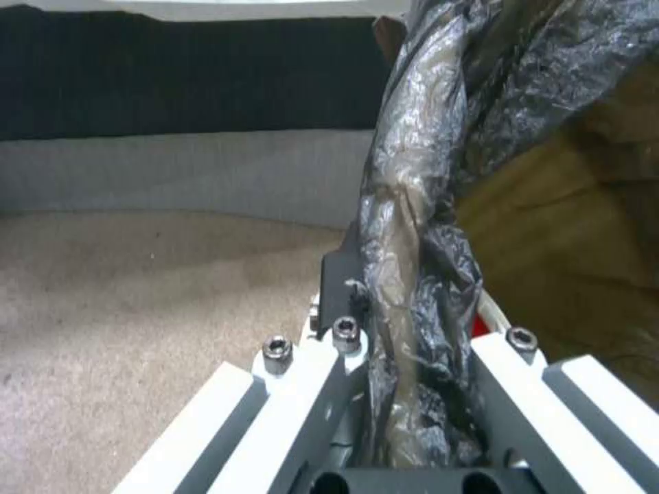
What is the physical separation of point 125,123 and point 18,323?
10.64 inches

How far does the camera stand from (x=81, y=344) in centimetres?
45.9

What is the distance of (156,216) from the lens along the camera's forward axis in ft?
2.02

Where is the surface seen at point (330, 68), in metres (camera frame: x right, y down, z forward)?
(0.001, -0.186, 0.445)

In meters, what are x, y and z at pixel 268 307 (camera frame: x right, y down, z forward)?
(-0.095, 0.063, 0.514)

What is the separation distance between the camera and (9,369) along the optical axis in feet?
1.42

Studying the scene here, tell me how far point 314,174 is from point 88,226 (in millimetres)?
414

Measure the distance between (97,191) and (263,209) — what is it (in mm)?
281

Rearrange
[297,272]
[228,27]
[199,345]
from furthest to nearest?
1. [297,272]
2. [199,345]
3. [228,27]

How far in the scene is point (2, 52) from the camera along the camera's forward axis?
1.159 ft

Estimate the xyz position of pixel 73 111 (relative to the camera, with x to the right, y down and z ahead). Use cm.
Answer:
(-33.1, -13.7, 42.3)

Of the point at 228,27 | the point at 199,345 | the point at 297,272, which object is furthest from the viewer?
the point at 297,272

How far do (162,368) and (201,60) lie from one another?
0.30m

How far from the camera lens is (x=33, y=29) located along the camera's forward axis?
1.105ft

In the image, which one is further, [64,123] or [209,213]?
[209,213]

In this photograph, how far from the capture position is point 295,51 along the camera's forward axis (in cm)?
42.0

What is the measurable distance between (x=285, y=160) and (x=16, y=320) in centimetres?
42.9

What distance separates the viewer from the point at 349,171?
551 millimetres

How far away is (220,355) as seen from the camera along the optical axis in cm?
46.3

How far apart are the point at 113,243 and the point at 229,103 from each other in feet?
0.97

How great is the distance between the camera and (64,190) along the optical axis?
0.56 m

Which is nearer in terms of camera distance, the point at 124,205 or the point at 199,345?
the point at 199,345
